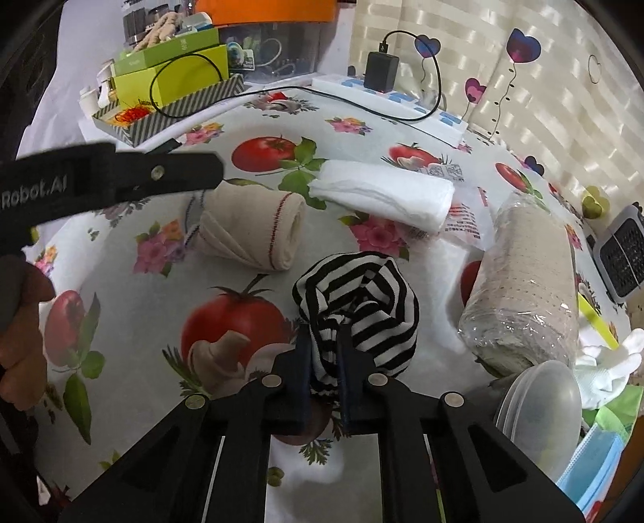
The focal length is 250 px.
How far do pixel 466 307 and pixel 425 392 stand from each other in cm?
5.5

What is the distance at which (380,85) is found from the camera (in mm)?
297

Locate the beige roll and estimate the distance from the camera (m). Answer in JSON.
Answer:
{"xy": [250, 232], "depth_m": 0.125}

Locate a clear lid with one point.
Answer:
(539, 397)

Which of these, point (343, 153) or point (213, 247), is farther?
point (343, 153)

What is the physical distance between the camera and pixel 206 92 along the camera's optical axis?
0.946ft

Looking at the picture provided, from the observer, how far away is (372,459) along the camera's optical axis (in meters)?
0.101

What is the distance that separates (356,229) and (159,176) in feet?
0.446

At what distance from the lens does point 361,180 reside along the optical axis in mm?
157

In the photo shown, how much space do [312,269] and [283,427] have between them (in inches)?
3.30

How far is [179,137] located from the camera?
0.806ft

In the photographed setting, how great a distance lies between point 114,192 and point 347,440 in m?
0.154

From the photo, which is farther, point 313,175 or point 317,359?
point 313,175

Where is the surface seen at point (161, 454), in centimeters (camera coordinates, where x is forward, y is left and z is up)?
(4.4, 4.5, -5.2)

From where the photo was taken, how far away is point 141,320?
0.130 meters

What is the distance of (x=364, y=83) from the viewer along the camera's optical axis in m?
0.306

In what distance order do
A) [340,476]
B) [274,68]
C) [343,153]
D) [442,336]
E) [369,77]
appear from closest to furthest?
[340,476], [442,336], [343,153], [369,77], [274,68]

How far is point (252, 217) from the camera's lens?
0.407 ft

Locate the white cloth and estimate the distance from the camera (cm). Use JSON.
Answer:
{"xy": [382, 193], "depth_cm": 14.7}

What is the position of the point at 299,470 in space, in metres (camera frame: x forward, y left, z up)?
(0.096, 0.011, -0.103)

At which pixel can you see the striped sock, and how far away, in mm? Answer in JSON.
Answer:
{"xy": [362, 305], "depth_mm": 121}
